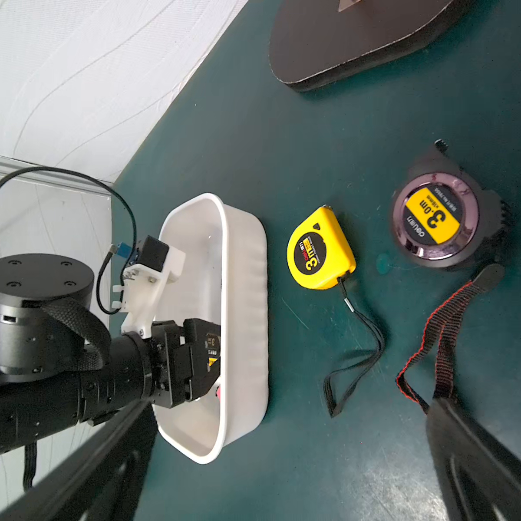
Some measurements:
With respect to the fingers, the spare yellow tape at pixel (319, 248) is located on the right.
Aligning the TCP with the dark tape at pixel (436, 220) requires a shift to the right.
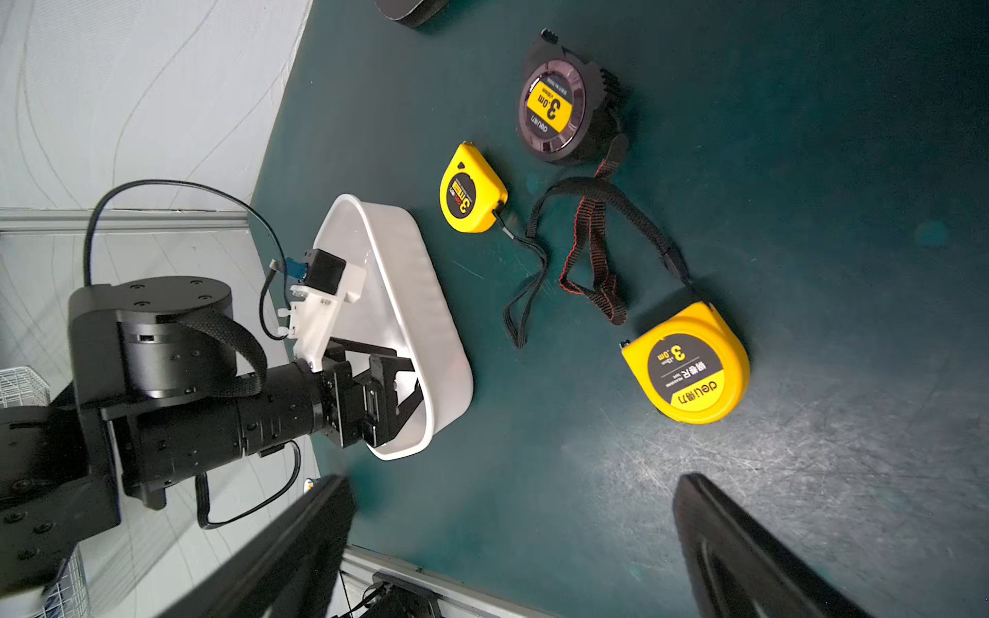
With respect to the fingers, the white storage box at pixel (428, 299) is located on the left.
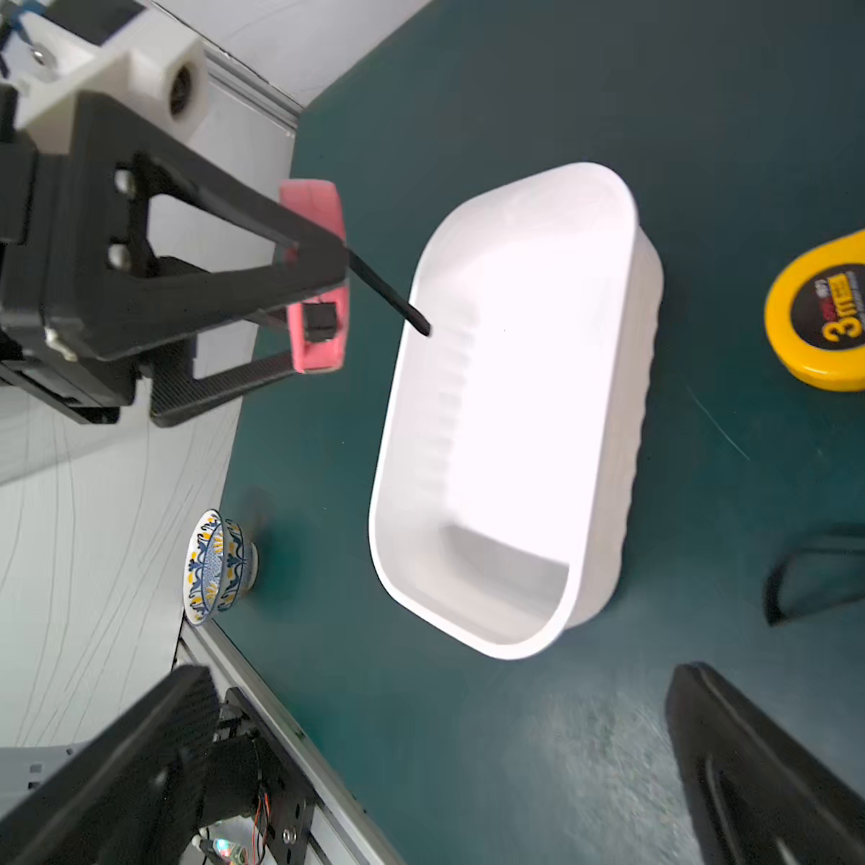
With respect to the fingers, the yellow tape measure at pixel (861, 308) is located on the right.
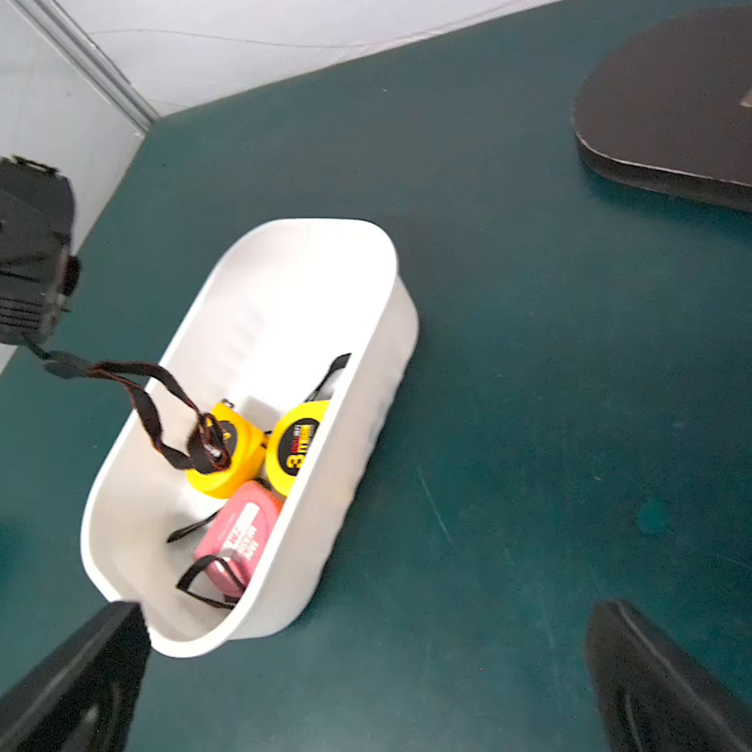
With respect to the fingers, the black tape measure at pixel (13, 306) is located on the left.
